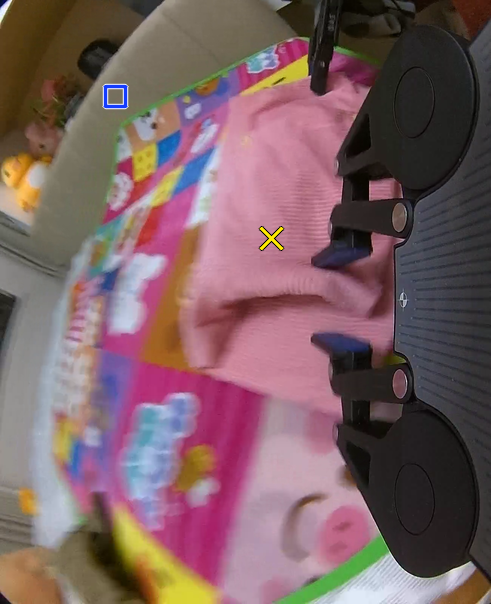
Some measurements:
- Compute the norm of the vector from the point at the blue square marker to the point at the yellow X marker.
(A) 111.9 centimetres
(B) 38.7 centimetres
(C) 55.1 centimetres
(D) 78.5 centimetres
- D
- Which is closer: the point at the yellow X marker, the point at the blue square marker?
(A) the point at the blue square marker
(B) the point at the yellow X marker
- B
